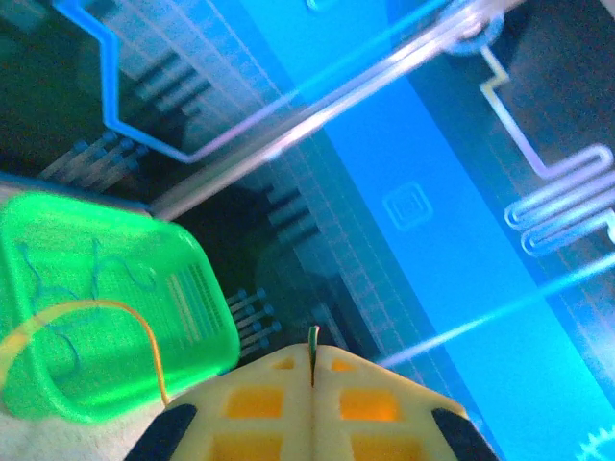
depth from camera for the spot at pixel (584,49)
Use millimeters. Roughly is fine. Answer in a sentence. The z-distance from the camera to the spot at pixel (584,49) is 645 millimetres.
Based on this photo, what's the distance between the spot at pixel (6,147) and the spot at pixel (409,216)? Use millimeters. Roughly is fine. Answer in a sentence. The estimated distance from the spot at pixel (409,216) to the spot at pixel (6,147) is 641 millimetres.
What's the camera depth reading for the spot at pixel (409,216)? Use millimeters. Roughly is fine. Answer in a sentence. The spot at pixel (409,216) has a depth from the camera of 711 millimetres.
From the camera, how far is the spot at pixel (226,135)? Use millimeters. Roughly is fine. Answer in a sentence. The distance from the camera to the spot at pixel (226,135) is 723 millimetres.
